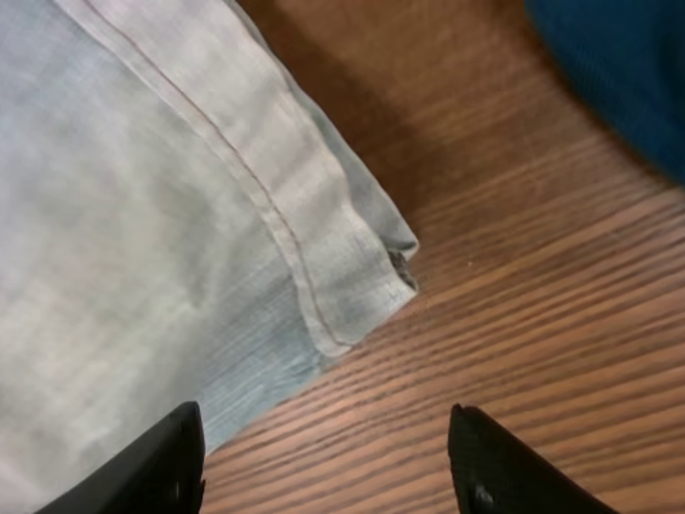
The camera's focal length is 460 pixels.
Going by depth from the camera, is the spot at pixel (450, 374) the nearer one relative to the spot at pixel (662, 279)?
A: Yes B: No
B
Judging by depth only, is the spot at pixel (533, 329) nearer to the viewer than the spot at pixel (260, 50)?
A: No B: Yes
A
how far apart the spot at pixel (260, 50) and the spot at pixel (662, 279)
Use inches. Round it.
5 inches
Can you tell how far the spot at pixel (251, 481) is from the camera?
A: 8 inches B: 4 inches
A
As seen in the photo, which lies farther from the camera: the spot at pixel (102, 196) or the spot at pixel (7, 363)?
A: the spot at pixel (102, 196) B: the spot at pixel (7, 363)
B
